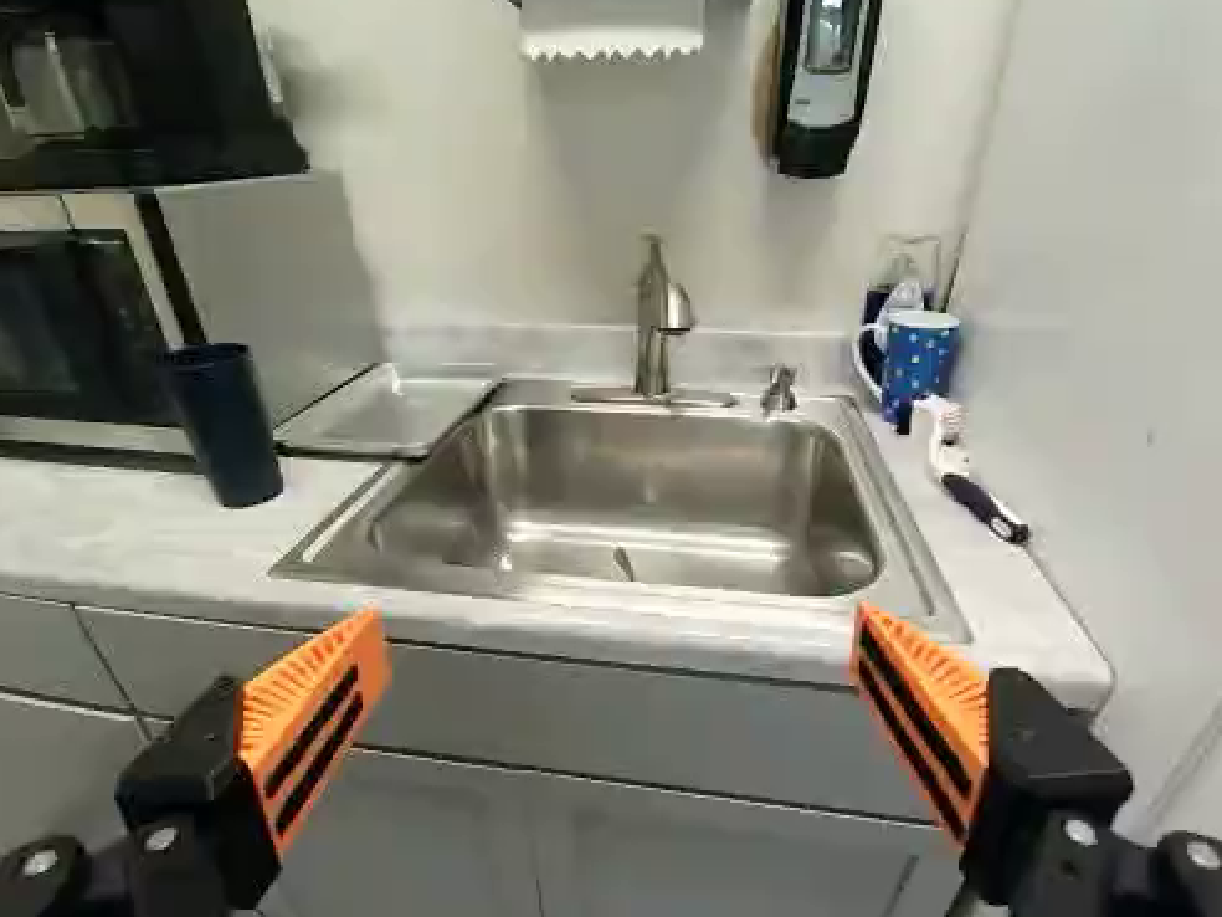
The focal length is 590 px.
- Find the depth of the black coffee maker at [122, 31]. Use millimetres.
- 625 mm.
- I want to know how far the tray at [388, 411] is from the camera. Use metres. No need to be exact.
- 0.90 m, roughly.
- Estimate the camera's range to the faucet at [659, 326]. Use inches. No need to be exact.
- Somewhere near 32 in.
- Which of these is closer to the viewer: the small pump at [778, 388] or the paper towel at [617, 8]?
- It's the paper towel.
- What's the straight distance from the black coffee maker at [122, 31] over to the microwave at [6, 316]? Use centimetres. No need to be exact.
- Approximately 36 cm.
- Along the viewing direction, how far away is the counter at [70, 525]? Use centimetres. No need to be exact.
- Roughly 63 cm from the viewpoint.
